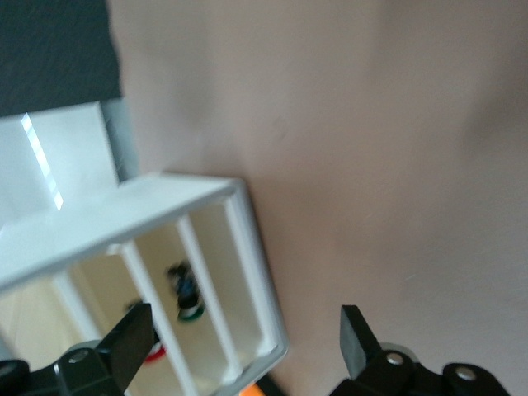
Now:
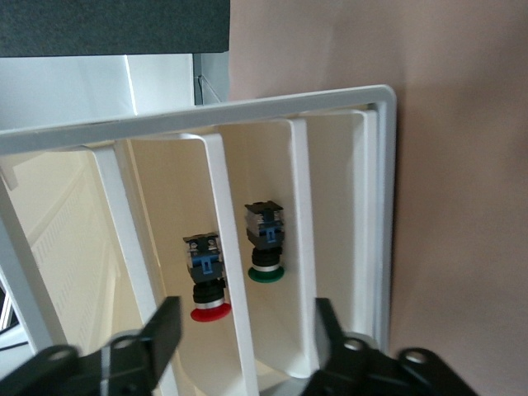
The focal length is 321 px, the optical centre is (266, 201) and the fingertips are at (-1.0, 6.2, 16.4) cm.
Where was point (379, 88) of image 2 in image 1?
[231, 183]
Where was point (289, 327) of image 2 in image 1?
[217, 347]
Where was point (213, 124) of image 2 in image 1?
[127, 236]
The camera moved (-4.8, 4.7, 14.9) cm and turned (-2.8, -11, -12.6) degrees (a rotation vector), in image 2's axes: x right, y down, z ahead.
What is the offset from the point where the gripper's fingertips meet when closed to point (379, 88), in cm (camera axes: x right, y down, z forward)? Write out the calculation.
Same point in image 1: (231, 183)
Lens distortion: small
Corrected for the turn = (231, 183) rotated by (2.8, 11, 12.6) degrees = (299, 167)
Disparity in x = 299 - 379 = -80 px
Pixels from centre = 299 - 266 = 33 px
Depth = (focal length * move right - pixels from centre * move ahead) / disparity = (321 * (-4.8) - 33 * 14.9) / (-80) = (-1540.8 - 491.7) / (-80) = -2032.5 / (-80) = 25.4 cm
Right of the camera = (x - centre x) * depth / focal length = (379 - 266) * 25.4 / 321 = 8.9 cm
Down from the camera = (y - centre y) * depth / focal length = (88 - 201) * 25.4 / 321 = -8.9 cm
From the fingertips = (right, down, depth) - fingertips = (8.9, -8.9, 25.4) - (-1.0, 6.2, 16.4) = (9.9, -15.1, 9.0) cm
Between the fingers? no
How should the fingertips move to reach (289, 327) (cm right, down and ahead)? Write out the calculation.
Same point in image 1: (217, 347)
Lens distortion: small
Corrected for the turn = (217, 347) rotated by (2.8, 11, 12.6) degrees = (251, 319)
Disparity in x = 251 - 289 = -38 px
Pixels from centre = 251 - 266 = -15 px
Depth = (focal length * move right - pixels from centre * move ahead) / disparity = (321 * (-4.8) - (-15) * 14.9) / (-38) = (-1540.8 - (-223.5)) / (-38) = -1317.3 / (-38) = 34.7 cm
Right of the camera = (x - centre x) * depth / focal length = (289 - 266) * 34.7 / 321 = 2.5 cm
Down from the camera = (y - centre y) * depth / focal length = (327 - 201) * 34.7 / 321 = 13.6 cm
From the fingertips = (right, down, depth) - fingertips = (2.5, 13.6, 34.7) - (-1.0, 6.2, 16.4) = (3.5, 7.4, 18.3) cm
Between the fingers? no
